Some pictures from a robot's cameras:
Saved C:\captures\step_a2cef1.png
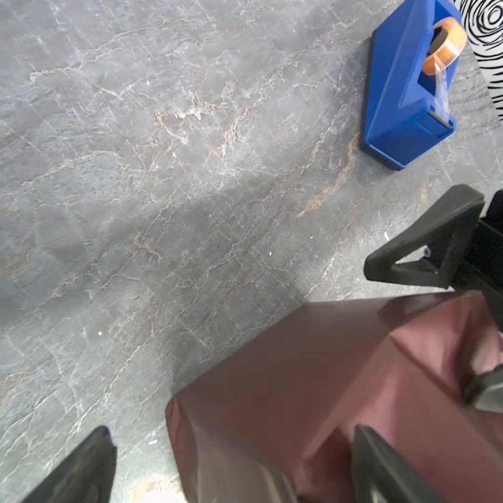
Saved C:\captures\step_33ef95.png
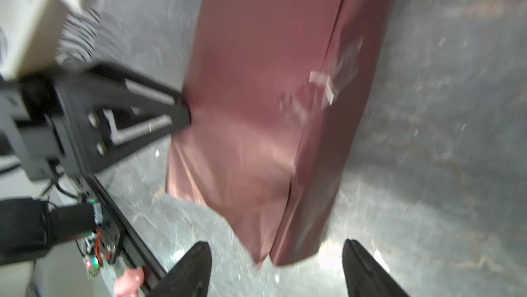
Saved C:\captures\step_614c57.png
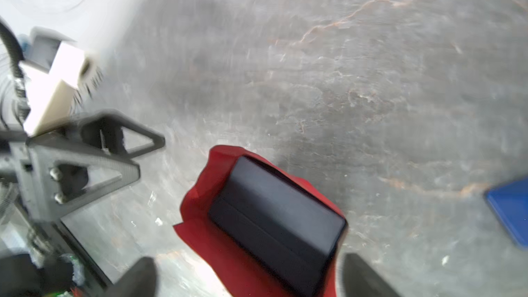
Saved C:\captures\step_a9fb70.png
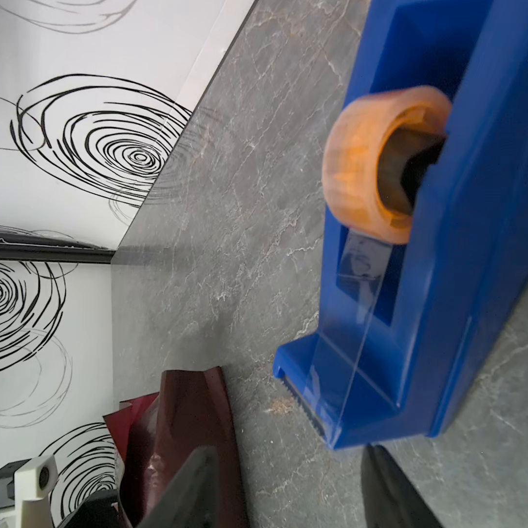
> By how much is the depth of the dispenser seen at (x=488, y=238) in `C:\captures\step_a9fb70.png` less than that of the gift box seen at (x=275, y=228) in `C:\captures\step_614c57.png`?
137 millimetres
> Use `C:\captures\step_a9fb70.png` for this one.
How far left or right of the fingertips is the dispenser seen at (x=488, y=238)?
59 millimetres right
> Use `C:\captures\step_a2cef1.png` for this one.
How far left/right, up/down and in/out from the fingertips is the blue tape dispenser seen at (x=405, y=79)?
162 millimetres right; 97 millimetres up; 273 millimetres forward
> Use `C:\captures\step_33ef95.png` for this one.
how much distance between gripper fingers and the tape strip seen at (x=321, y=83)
85 millimetres
